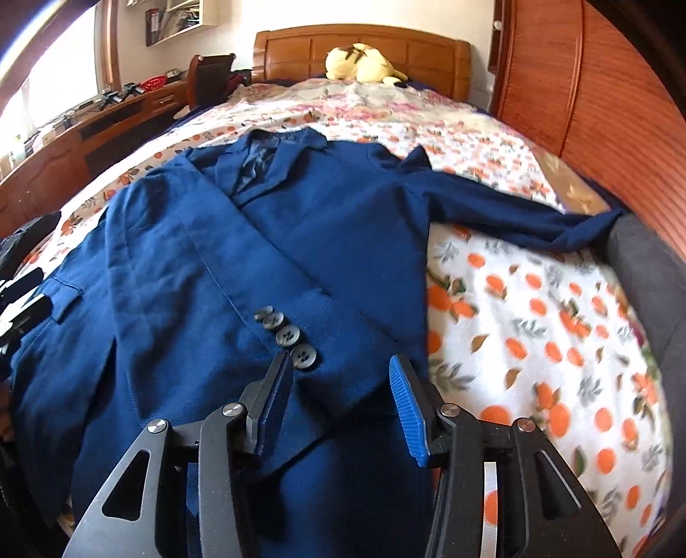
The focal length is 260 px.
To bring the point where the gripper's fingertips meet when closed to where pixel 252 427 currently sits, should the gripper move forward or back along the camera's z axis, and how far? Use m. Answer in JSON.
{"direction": "back", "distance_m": 0.058}

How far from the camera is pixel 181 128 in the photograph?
28.97 inches

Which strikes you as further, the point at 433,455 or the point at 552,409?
the point at 552,409

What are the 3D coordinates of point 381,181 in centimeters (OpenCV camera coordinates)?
(4.7, -11.9, 27.5)

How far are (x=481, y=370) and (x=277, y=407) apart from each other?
12.8 cm

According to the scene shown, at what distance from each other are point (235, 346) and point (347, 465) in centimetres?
9.1

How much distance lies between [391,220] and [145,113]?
1.632m

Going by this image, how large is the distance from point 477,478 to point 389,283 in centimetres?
15.1

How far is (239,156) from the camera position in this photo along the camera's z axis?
37.2cm

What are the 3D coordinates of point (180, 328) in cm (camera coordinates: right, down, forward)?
(-10.6, 2.6, 15.6)

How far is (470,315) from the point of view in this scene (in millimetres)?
180

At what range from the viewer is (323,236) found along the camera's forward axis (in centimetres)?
22.6

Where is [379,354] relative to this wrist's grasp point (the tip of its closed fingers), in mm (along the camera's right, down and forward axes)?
(21, -2, 9)

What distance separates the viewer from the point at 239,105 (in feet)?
3.010

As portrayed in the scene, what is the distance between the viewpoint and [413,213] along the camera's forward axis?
0.245 m

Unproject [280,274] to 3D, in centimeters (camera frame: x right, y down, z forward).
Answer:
(-4.1, -1.1, 18.7)

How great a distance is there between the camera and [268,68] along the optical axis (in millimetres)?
1226

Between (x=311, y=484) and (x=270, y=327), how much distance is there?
3.51 inches

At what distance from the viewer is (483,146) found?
18.47 inches

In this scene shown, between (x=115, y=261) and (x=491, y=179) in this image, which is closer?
(x=115, y=261)

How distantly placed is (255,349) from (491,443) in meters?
0.127

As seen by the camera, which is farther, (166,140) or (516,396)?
(166,140)

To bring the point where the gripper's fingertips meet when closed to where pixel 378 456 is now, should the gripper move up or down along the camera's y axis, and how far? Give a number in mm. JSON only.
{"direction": "down", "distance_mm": 42}

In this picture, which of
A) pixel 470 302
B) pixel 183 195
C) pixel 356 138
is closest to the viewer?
pixel 470 302

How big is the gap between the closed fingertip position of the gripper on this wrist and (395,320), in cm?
5.5

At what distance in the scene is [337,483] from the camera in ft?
0.315

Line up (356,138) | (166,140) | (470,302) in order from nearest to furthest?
(470,302) < (356,138) < (166,140)
